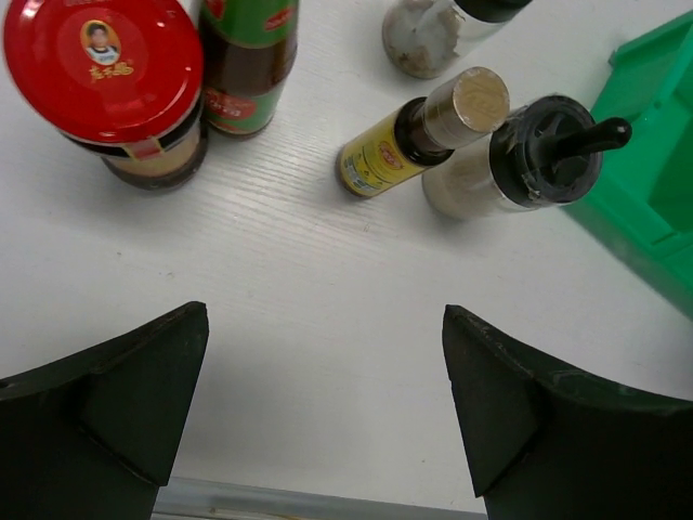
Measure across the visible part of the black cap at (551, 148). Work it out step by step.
Actual span ≈ 6.5 cm
Opposite edges: (512, 199), (584, 107)
Span in pixels = √((584 - 512)² + (199 - 107)²) = 117 px
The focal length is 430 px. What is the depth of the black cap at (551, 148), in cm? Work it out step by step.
Distance from the camera = focal length × actual span / span in pixels = 430 × 6.5 / 117 = 23.9 cm
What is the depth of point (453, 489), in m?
0.348
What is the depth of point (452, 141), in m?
0.189
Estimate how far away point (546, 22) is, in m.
0.364
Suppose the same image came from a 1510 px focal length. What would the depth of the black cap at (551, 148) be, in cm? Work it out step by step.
Distance from the camera = focal length × actual span / span in pixels = 1510 × 6.5 / 117 = 83.9 cm
